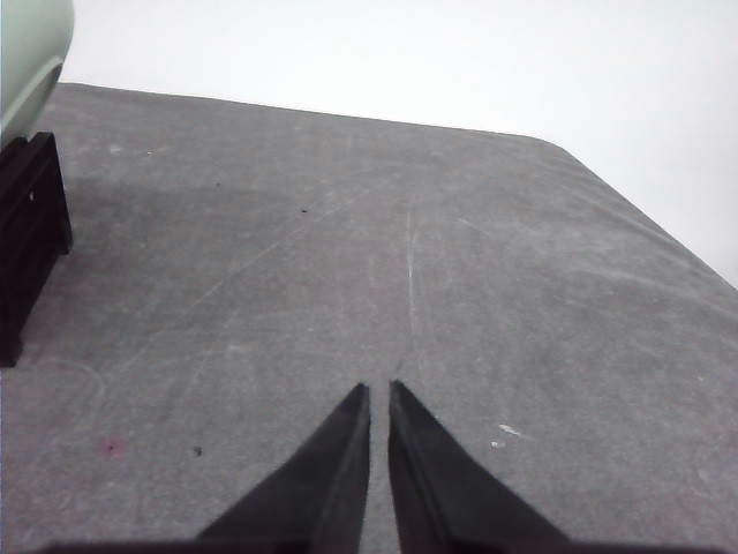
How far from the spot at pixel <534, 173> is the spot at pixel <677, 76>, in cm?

about 27.0 centimeters

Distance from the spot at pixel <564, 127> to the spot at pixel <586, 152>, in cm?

about 5.5 centimeters

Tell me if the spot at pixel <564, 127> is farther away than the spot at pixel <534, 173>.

yep

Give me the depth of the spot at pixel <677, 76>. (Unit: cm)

about 70.9 centimeters

